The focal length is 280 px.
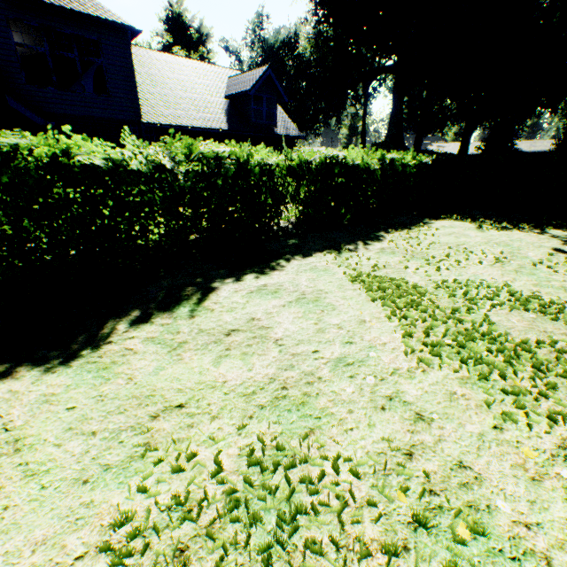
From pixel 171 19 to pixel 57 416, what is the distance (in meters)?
58.8

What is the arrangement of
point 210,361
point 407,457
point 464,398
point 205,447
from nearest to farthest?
point 407,457
point 205,447
point 464,398
point 210,361

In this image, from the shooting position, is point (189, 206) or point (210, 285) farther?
point (189, 206)

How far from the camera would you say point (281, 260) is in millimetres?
6238

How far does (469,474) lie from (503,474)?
10.4 inches

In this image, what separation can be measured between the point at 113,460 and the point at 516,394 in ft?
12.3

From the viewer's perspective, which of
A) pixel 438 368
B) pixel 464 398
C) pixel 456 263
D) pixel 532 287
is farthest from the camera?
pixel 456 263

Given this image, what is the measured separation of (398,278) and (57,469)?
19.0ft

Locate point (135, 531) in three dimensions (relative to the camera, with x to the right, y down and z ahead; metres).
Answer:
(-0.92, 1.55, 1.77)

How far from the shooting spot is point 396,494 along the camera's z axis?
2.05 m

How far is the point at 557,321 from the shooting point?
4.29 meters

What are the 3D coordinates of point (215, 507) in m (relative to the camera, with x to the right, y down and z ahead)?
(-0.48, 1.57, 1.99)

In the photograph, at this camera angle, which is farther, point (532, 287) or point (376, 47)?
point (376, 47)

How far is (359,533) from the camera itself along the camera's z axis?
1.83 m

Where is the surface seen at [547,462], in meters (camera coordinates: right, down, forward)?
(2.10, 1.43, 2.26)

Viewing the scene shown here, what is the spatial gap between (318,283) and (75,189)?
4.35m

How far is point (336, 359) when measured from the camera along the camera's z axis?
3.33 meters

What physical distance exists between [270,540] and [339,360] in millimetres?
1887

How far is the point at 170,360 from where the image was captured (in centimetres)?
353

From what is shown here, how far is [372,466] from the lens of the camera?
2258 millimetres

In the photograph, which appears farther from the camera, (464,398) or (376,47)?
(376,47)

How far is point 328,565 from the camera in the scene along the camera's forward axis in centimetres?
168

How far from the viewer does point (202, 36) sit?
147ft
